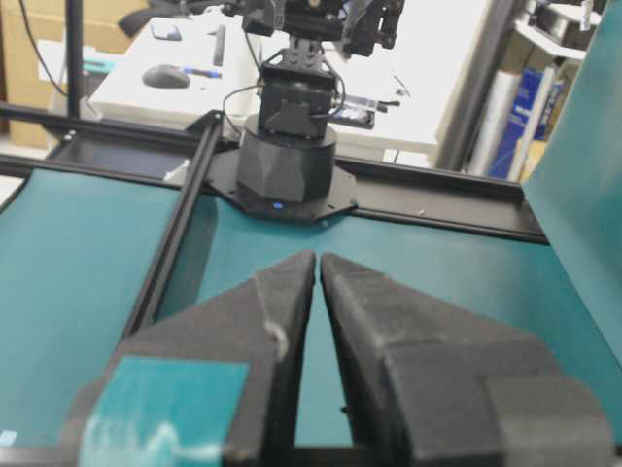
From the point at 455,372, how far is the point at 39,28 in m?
2.487

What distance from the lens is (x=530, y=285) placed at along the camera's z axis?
0.769 metres

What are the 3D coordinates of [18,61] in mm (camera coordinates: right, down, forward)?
(-1031, -648, 2257)

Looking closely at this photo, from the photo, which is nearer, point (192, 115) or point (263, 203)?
point (263, 203)

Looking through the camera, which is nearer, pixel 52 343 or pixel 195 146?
pixel 52 343

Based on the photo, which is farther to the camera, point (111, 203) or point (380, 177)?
point (380, 177)

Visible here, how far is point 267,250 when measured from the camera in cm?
74.6

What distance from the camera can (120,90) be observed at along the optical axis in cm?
115.2

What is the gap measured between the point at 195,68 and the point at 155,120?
10.29 inches

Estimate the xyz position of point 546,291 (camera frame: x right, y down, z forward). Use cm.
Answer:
(28.9, 5.8, 76.1)

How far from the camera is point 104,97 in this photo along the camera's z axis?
3.649 ft

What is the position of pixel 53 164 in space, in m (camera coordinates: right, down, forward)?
(-0.337, -0.104, 0.841)

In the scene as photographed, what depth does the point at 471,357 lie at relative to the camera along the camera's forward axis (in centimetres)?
7.7

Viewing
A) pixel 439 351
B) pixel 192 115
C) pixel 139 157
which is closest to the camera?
pixel 439 351

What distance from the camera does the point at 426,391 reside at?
0.233 feet

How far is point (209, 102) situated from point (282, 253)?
1.734 ft

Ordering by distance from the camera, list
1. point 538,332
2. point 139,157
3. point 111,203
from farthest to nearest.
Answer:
point 139,157
point 111,203
point 538,332

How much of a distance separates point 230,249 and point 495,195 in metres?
0.476

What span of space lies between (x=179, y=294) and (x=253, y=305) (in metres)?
0.565

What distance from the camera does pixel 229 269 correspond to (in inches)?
27.51

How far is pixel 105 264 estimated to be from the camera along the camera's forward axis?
0.673 m

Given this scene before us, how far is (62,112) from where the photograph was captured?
1.133m

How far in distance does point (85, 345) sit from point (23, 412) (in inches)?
3.39
